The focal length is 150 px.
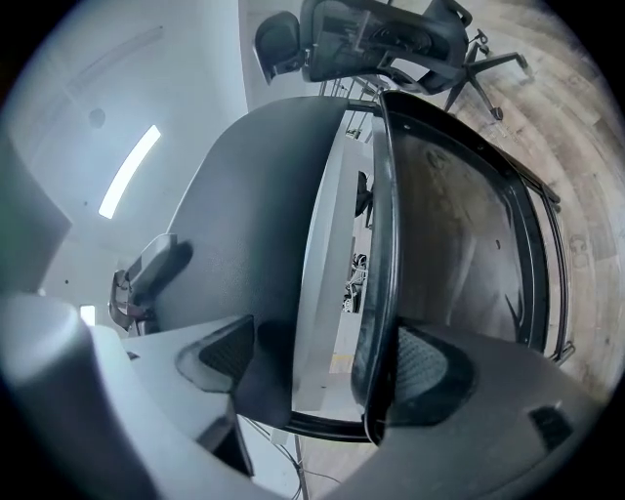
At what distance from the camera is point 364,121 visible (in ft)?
7.413
